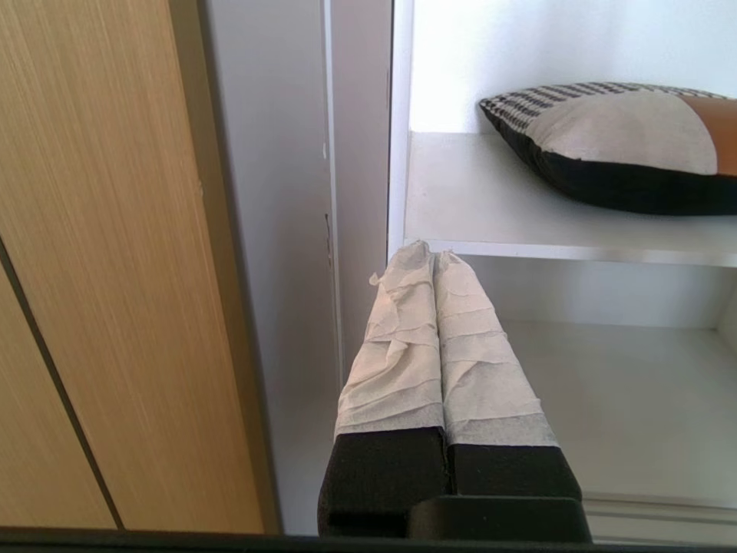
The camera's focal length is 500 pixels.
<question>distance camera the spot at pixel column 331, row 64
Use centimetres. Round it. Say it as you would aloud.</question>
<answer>thirty-seven centimetres</answer>
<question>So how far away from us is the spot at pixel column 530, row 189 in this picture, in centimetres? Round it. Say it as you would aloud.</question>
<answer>sixty-eight centimetres</answer>
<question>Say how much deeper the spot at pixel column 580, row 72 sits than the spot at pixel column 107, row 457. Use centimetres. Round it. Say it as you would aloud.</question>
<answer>forty centimetres</answer>
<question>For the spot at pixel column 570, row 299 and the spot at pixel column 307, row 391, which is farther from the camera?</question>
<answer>the spot at pixel column 570, row 299</answer>
